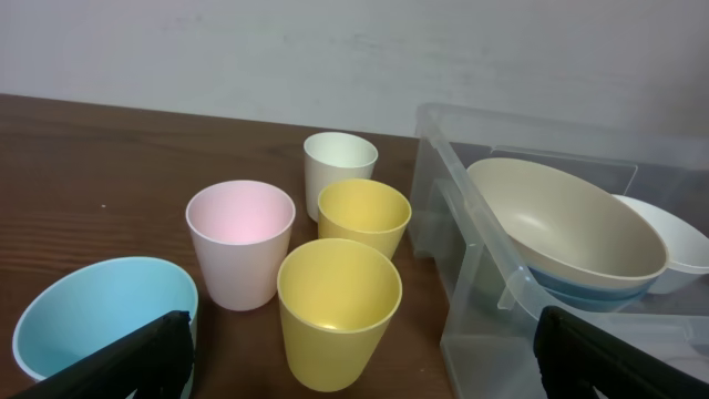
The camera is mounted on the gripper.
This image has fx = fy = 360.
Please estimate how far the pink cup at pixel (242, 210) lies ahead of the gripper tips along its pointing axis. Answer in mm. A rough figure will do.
about 190 mm
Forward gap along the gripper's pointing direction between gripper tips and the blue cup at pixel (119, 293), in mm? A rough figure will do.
about 92 mm
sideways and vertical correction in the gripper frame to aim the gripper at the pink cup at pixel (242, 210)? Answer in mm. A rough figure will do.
left: 94 mm, down: 64 mm
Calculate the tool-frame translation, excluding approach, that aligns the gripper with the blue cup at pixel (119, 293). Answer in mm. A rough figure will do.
left: 139 mm, down: 68 mm
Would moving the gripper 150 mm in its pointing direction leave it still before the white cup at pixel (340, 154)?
yes
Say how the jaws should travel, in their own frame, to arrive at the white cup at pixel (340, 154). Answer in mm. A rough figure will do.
left: 18 mm, down: 55 mm, forward: 301 mm
